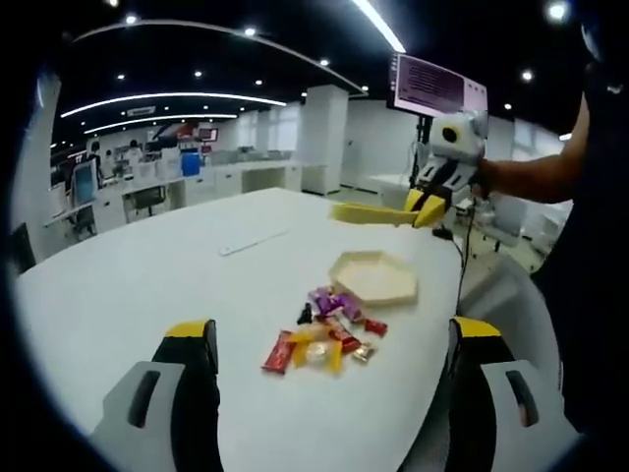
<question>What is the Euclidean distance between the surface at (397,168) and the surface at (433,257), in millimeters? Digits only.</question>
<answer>4389</answer>
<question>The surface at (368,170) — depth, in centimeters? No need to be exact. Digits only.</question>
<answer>494</answer>
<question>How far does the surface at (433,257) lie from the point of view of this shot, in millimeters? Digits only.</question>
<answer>626</answer>
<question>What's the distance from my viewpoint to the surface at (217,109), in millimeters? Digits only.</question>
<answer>5254</answer>
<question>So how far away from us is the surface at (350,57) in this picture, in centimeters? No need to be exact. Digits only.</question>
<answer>276</answer>
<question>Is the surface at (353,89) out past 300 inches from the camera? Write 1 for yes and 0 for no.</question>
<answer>0</answer>
